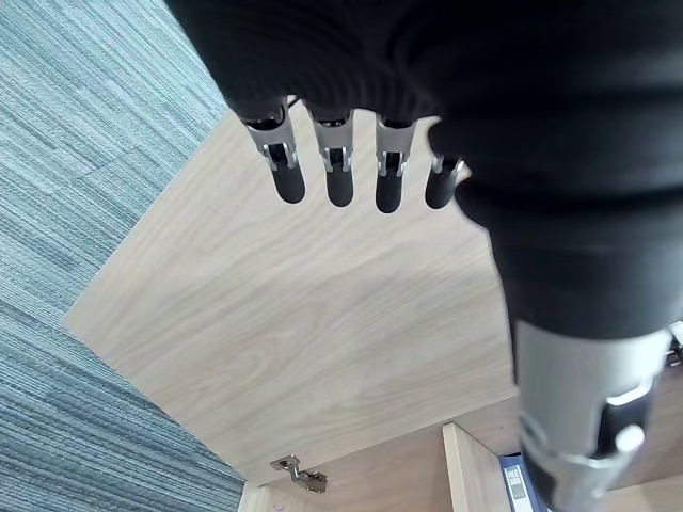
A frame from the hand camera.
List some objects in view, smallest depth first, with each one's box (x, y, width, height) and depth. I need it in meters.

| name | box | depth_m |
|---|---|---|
| blue binder | [499, 454, 53, 58] | 0.339 |
| light wood cabinet | [65, 105, 452, 407] | 0.343 |

